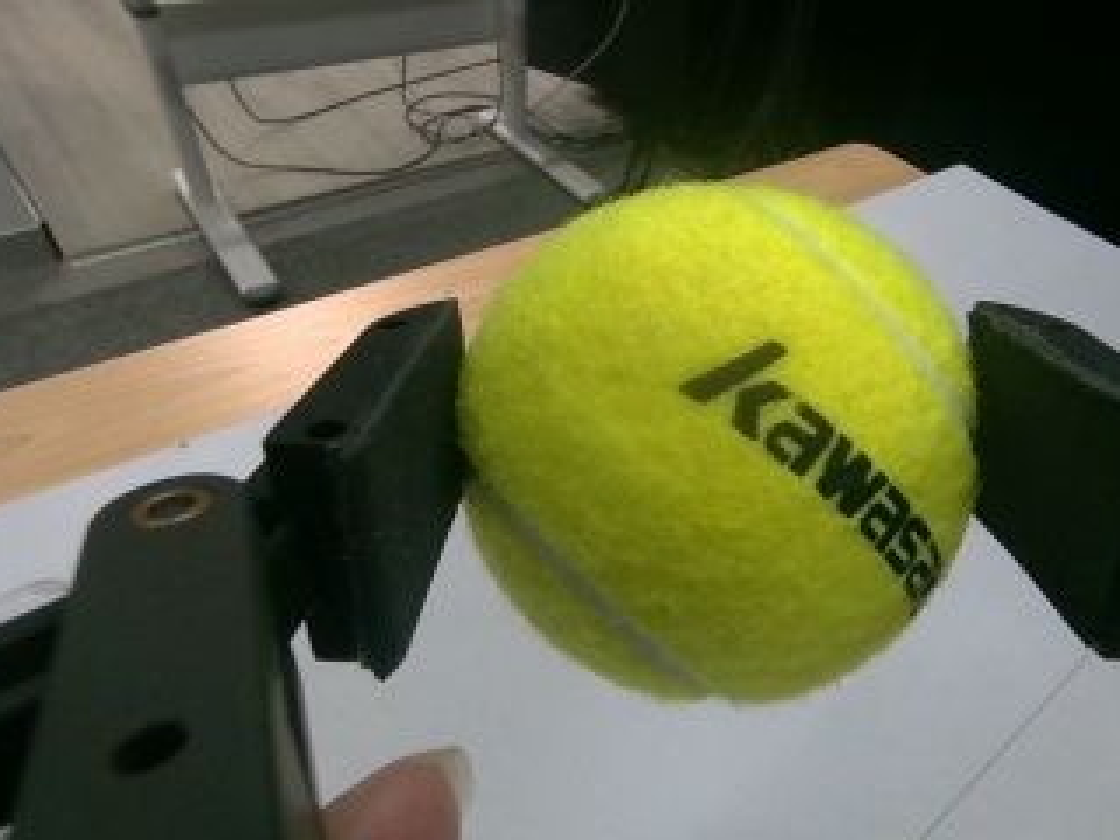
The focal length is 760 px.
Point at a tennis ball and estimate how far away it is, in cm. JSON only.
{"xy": [719, 376], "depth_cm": 6.7}
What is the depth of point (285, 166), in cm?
185.4
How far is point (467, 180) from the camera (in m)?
1.919
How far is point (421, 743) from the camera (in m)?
0.247
